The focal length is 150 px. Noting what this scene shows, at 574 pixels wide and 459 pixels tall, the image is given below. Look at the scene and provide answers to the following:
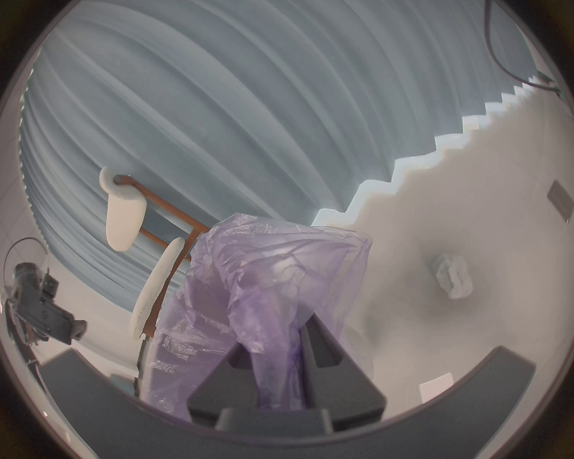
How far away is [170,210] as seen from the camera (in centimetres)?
44.1

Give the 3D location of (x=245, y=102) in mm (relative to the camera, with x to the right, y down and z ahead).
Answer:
(-114, -352, 346)

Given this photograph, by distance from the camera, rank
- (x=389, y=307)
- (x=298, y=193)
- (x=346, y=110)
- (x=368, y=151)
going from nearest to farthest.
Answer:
(x=389, y=307) < (x=346, y=110) < (x=368, y=151) < (x=298, y=193)

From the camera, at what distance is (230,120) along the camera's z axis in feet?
1.337

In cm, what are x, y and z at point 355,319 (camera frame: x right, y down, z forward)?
(17.8, 23.3, 34.8)

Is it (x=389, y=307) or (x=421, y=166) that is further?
(x=421, y=166)

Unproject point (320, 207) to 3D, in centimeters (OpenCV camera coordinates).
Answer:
(14.6, -9.7, 65.6)

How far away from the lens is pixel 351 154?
49.7 centimetres

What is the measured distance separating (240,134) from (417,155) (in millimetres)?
648

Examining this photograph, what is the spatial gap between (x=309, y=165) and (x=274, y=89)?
0.249 metres

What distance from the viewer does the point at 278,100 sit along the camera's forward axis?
1.135 ft

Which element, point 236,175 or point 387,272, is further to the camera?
point 236,175

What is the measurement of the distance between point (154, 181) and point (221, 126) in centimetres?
38.3

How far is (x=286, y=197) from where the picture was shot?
0.568 meters

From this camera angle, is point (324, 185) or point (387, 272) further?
point (324, 185)

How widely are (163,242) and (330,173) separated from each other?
0.792 m

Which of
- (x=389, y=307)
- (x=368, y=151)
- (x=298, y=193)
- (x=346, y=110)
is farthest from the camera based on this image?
(x=298, y=193)

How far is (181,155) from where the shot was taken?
45.3 centimetres

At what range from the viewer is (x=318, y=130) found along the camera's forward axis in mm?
427

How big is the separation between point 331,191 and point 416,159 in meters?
0.367

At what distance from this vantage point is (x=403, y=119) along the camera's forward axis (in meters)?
0.361

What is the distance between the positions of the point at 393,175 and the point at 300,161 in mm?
363

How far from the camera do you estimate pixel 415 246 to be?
33.1cm
